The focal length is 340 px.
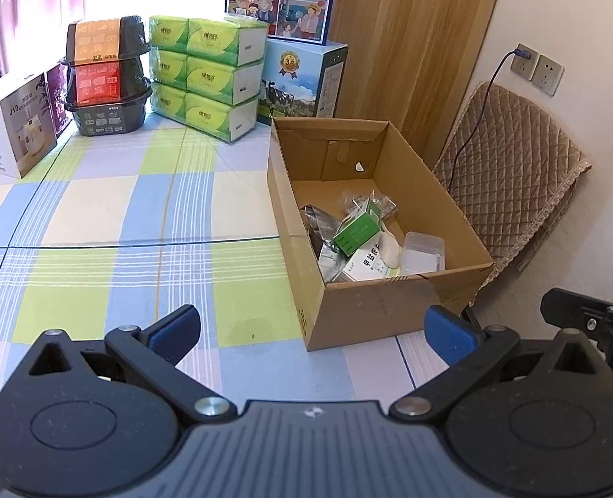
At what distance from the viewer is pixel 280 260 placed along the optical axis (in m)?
0.496

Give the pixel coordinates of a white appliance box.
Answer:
(12, 121)

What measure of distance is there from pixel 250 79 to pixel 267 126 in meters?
0.145

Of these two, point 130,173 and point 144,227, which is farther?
point 130,173

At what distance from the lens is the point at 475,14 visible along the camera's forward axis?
722 millimetres

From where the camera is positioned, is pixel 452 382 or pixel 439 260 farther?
pixel 439 260

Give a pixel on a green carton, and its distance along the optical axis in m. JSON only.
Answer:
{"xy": [359, 230], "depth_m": 0.421}

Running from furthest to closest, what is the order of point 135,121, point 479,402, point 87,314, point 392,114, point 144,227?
point 392,114
point 135,121
point 144,227
point 87,314
point 479,402

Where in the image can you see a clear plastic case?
(423, 252)

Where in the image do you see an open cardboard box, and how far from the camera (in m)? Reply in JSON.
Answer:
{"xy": [430, 208], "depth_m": 0.480}

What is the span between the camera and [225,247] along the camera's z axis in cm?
49.5

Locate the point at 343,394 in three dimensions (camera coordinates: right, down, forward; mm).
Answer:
(41, 168, 367)

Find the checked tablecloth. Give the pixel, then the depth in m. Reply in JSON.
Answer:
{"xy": [90, 217], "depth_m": 0.487}

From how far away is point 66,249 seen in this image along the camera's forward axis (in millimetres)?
438

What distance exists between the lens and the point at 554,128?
1.989 feet

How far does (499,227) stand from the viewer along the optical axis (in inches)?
31.02

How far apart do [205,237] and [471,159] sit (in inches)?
29.97

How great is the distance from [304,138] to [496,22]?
0.754 m

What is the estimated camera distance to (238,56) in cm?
54.3

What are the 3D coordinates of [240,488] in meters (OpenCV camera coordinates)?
(-0.010, 0.037, 0.043)

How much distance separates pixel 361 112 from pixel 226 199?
537mm

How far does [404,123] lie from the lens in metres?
0.968

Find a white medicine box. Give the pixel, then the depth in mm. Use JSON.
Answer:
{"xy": [366, 264], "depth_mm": 419}
